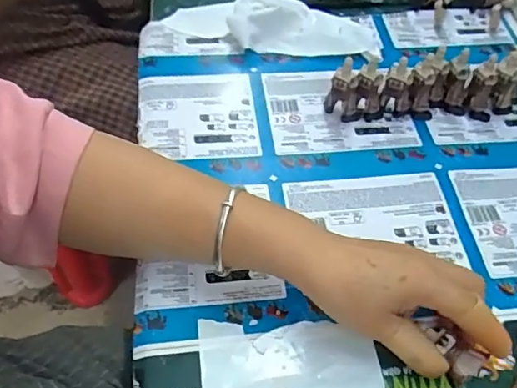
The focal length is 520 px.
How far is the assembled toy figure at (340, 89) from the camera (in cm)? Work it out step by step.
Endpoints: (349, 57), (329, 114)
True span ≈ 5.4 cm
Span in the image = √((349 − 329)² + (114 − 57)²) = 60 px
Distance from the camera = focal length × true span / span in the image = 520 × 5.4 / 60 = 46.8 cm
